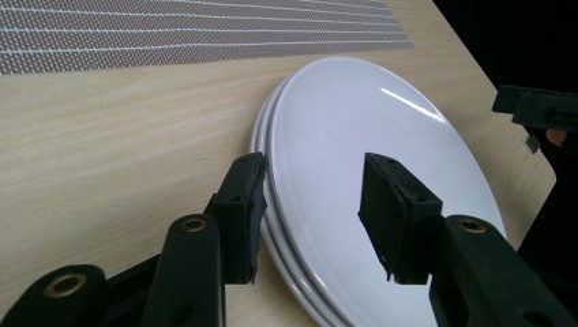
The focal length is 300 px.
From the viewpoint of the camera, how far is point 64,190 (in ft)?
0.41

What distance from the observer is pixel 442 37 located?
44.3 cm

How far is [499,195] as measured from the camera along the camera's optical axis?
32.2 cm

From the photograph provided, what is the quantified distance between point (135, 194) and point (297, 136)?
0.10 m

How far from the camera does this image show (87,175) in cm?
13.1

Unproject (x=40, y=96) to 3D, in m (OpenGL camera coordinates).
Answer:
(-0.114, 0.031, -0.134)

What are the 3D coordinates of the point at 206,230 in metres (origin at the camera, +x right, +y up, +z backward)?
(-0.019, -0.015, -0.067)

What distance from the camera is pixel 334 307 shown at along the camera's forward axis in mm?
130

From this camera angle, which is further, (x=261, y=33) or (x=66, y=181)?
(x=261, y=33)

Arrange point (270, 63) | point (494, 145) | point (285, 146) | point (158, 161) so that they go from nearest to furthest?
point (158, 161) < point (285, 146) < point (270, 63) < point (494, 145)

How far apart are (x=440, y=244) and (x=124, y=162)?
13.6 cm

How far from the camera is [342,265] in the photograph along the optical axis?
170 millimetres

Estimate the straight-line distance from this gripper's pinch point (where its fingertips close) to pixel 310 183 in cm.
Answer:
7.2

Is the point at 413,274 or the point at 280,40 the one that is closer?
the point at 413,274

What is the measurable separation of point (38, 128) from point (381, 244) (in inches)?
5.84

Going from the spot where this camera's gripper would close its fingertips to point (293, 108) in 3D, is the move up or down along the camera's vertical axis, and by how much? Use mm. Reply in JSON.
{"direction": "up", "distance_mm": 42}

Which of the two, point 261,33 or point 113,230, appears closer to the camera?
point 113,230

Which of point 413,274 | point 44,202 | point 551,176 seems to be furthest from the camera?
point 551,176

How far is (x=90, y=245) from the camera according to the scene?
4.74 inches

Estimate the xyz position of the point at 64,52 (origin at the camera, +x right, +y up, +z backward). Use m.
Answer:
(-0.114, 0.056, -0.149)

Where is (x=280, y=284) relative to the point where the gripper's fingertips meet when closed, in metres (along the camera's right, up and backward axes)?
(-0.014, -0.055, -0.039)

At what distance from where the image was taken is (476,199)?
0.22 metres

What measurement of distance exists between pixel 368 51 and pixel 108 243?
0.942ft

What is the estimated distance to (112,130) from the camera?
14.4 centimetres

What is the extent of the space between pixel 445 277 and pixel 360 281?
0.11 metres

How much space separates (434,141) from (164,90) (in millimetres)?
216

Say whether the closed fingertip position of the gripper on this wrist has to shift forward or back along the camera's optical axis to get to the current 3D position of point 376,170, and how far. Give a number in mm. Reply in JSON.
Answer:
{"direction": "back", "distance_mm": 25}
